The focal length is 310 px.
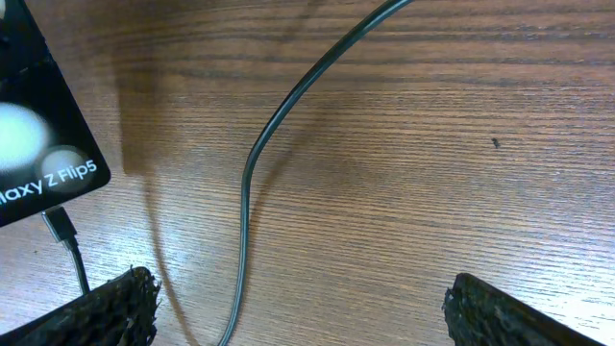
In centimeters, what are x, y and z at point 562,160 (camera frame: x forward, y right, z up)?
(13.5, 11.2, 0.5)

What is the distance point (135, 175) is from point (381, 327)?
0.174 metres

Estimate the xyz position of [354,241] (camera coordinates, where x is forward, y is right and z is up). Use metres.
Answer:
(0.165, 0.026, -0.037)

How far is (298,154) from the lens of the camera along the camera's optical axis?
16.9 centimetres

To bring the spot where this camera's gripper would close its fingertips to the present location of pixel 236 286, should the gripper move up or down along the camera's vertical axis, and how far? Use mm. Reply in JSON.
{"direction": "down", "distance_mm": 35}

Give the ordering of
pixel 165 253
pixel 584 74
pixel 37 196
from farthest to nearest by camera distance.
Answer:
1. pixel 165 253
2. pixel 37 196
3. pixel 584 74

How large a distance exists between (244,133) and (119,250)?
125 mm

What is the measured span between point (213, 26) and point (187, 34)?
0.018 m

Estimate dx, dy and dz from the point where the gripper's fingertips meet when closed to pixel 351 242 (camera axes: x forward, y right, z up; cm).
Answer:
(7.0, 2.5, -0.3)

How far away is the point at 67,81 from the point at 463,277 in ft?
0.844

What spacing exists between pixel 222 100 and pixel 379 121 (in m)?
0.089

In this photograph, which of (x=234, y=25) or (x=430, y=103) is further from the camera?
(x=234, y=25)

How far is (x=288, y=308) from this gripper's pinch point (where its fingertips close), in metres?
0.096

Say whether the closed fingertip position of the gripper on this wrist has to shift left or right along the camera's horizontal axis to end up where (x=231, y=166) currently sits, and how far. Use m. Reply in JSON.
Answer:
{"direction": "left", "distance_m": 0.043}

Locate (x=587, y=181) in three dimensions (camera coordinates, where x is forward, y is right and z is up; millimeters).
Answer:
(133, 122, -4)

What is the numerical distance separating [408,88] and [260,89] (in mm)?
77

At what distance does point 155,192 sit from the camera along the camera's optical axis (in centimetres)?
19.8

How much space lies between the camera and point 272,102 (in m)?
0.170

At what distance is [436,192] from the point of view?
15.1 centimetres

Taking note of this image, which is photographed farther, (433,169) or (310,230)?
(310,230)

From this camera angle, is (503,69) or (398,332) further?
(398,332)

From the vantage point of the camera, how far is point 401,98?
0.496 feet

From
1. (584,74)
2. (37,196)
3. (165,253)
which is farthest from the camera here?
(165,253)

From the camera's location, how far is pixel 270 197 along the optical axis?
17.6 cm

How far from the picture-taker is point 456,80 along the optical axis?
0.143m

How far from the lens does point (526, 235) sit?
141mm

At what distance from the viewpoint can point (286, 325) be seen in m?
0.181
